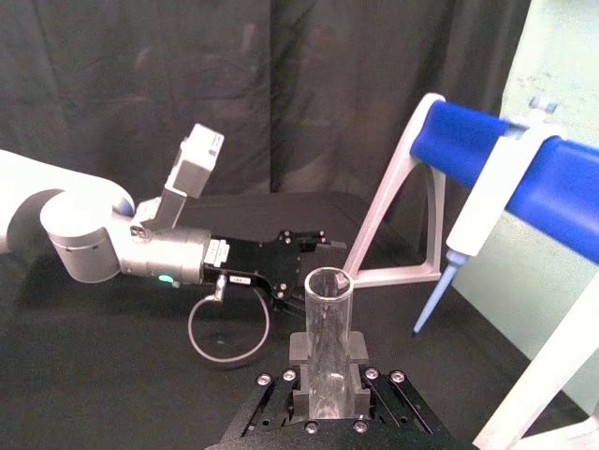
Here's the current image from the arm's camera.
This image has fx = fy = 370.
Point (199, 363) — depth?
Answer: 39.7 centimetres from the camera.
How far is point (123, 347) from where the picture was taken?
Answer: Point (123, 347) sits about 40.9 centimetres away.
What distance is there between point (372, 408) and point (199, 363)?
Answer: Just about 30.5 centimetres.
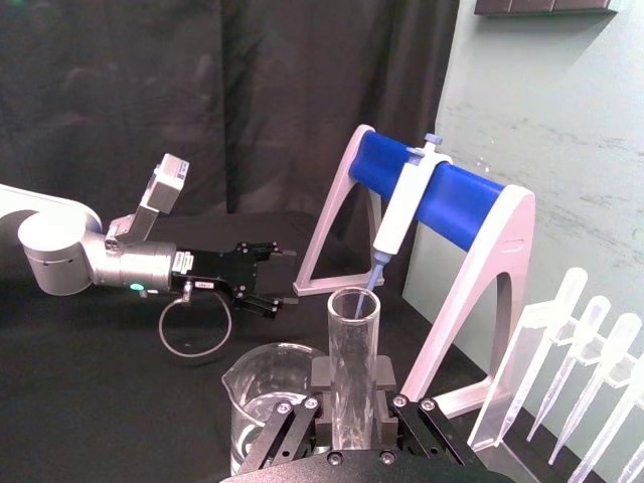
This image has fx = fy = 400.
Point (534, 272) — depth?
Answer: 78.0 centimetres from the camera.
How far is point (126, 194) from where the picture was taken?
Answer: Point (126, 194) sits about 80.1 centimetres away.
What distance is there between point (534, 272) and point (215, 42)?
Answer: Just about 75.4 centimetres.
